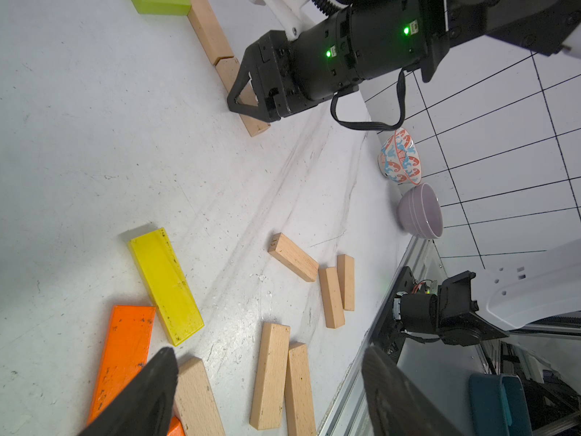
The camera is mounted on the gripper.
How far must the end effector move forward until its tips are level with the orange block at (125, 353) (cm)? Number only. 5.4
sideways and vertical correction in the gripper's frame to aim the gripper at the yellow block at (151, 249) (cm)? 9.2 left and 2.4 down
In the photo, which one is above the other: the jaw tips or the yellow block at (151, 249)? The yellow block at (151, 249)
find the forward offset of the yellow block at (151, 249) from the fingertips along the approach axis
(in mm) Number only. 107
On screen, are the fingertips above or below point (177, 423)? Above
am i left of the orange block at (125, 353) No
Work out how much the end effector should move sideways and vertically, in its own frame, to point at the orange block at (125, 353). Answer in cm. 10.0 left and 7.3 down
